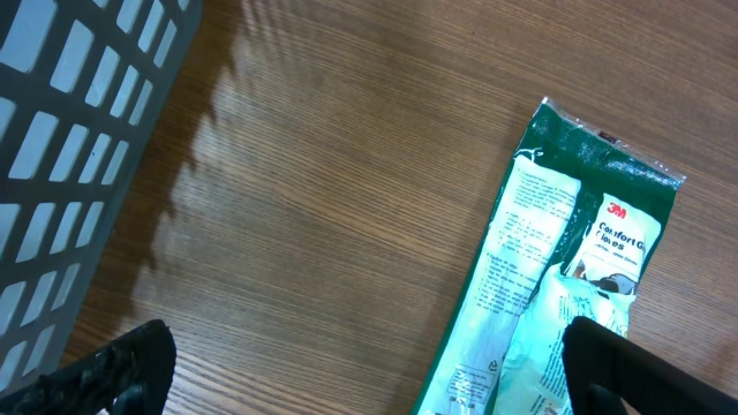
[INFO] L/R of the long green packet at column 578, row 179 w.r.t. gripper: right
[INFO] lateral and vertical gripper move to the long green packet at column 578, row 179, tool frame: 15.7 cm right and 3.1 cm down
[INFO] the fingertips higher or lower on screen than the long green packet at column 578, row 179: lower
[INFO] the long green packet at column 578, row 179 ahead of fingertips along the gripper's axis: 19.0 cm
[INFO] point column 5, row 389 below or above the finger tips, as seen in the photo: below
